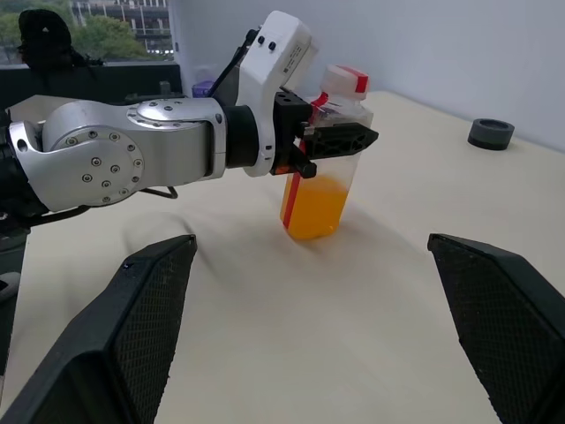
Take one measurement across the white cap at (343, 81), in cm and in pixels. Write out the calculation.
Physical size ~ 3.8 cm
Opposite edges: (323, 77), (368, 86)
Apparent size = sqrt((368 - 323)**2 + (86 - 77)**2) = 46 px
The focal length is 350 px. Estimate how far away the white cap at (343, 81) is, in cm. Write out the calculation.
Distance = focal length * physical size / apparent size = 350 * 3.8 / 46 = 28.9 cm
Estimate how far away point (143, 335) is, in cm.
6.7
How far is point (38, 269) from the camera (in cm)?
32.9
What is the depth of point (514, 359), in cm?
6.7
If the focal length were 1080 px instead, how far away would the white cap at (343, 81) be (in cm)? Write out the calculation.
Distance = focal length * physical size / apparent size = 1080 * 3.8 / 46 = 89.2 cm
